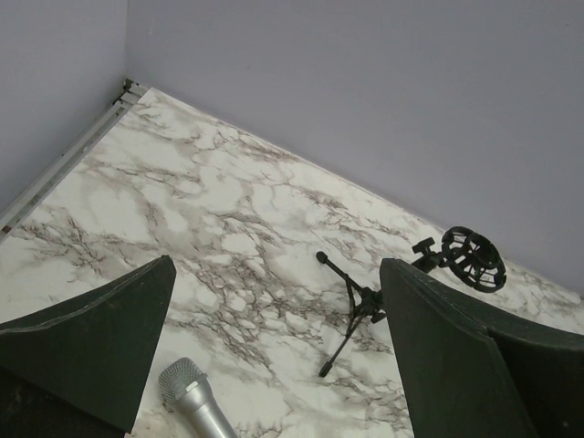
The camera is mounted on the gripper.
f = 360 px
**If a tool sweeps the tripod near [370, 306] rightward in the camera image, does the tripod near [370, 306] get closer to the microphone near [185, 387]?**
no

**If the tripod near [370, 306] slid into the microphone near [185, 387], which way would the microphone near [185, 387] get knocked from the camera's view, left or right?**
left

